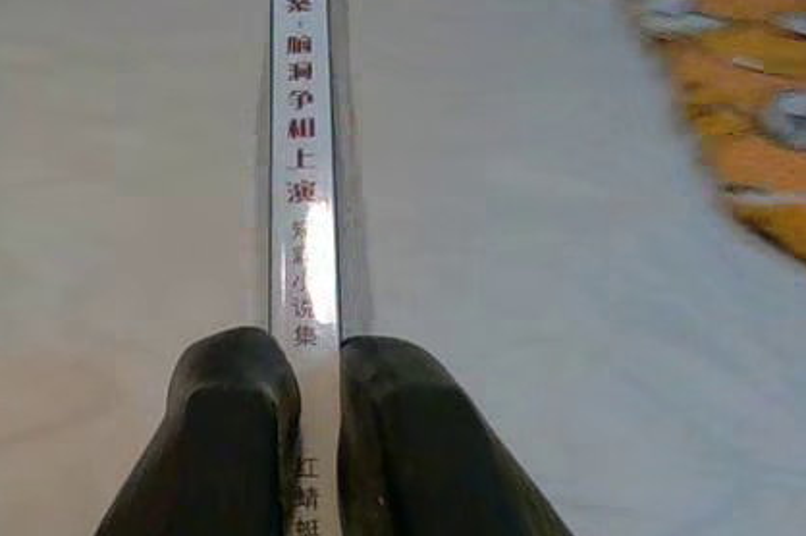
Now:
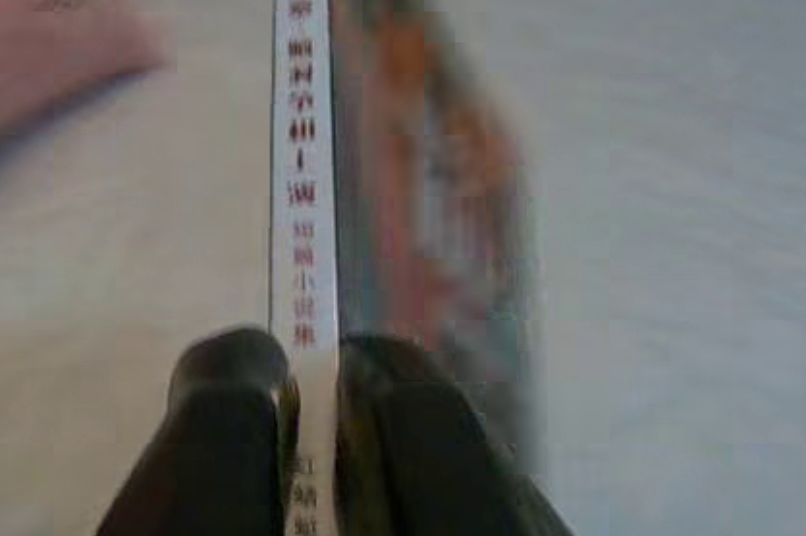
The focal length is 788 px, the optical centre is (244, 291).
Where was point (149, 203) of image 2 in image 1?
out of view
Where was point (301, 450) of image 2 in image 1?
moved
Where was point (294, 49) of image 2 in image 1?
moved
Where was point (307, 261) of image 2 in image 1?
moved
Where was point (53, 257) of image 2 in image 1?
out of view
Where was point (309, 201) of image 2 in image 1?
moved
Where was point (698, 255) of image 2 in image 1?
[240, 284]
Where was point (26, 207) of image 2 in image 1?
out of view
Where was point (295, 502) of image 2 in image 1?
moved
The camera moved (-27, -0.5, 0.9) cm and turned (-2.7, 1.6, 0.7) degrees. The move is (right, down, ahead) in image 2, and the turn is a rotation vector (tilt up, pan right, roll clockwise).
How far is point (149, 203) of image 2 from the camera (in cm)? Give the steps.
Same point in image 1: out of view, so can't triangulate
Estimated depth ~ 44.0 cm
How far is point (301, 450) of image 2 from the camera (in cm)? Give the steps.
Same point in image 1: it moved, so can't triangulate
Estimated depth ~ 9.7 cm
